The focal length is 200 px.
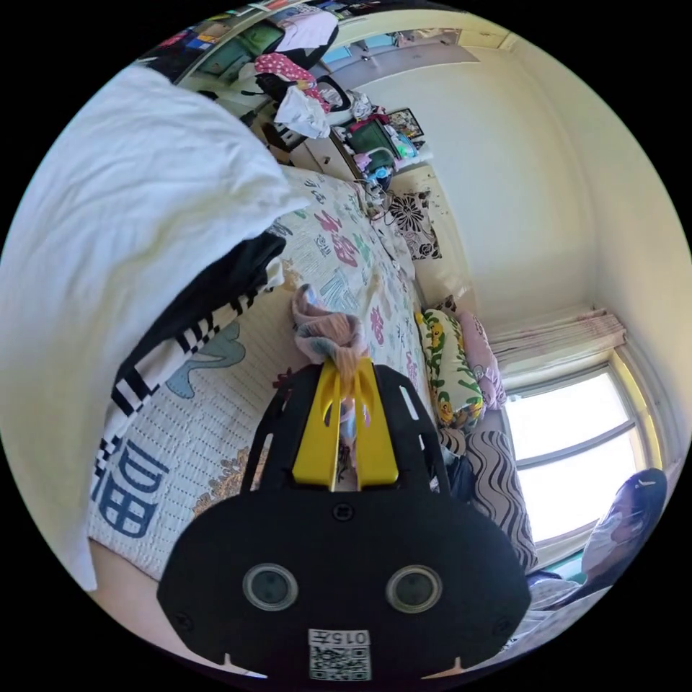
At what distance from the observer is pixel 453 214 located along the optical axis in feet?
5.739

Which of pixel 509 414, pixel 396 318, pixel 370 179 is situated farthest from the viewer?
pixel 509 414

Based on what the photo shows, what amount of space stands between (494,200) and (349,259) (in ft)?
7.271

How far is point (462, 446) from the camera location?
133.8cm

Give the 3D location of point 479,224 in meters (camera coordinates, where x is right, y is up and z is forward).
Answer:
(1.451, 1.442, 1.720)

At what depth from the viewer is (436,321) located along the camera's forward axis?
169.7cm

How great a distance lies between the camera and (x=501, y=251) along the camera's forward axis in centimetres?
181.3

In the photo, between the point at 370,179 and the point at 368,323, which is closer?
the point at 368,323

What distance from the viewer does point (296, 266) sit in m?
0.402

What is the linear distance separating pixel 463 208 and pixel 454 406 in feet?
6.727

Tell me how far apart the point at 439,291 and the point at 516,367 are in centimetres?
128.0

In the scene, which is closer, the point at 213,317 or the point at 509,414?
the point at 213,317

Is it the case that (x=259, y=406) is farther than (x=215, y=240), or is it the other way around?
(x=259, y=406)

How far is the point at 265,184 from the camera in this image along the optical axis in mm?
108

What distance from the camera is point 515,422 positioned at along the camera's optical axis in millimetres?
1663

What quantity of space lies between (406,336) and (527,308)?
2.323 meters

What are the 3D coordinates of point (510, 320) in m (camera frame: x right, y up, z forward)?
(2.217, 0.452, 2.260)

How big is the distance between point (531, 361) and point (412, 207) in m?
2.038

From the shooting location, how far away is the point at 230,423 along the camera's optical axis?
21.7 centimetres

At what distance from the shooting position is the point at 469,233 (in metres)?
1.826

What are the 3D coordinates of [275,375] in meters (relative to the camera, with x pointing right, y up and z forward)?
(-0.117, -0.034, 0.302)

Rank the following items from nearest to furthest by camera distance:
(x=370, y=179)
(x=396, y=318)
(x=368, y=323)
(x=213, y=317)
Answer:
1. (x=213, y=317)
2. (x=368, y=323)
3. (x=396, y=318)
4. (x=370, y=179)

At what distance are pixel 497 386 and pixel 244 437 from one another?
188.0 centimetres
